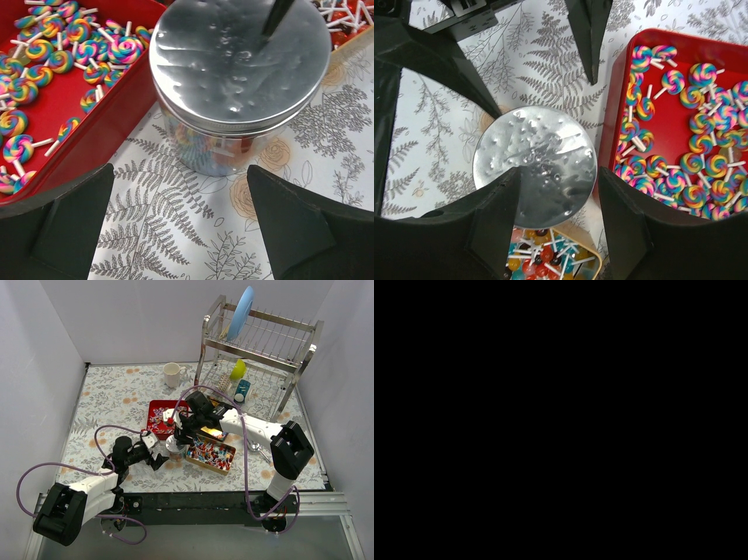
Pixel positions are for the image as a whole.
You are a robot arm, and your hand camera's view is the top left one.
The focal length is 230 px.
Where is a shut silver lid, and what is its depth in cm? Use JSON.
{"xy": [236, 64], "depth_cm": 10.2}
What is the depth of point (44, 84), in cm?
22.2
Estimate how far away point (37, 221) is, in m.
0.073
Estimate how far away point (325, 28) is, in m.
0.102
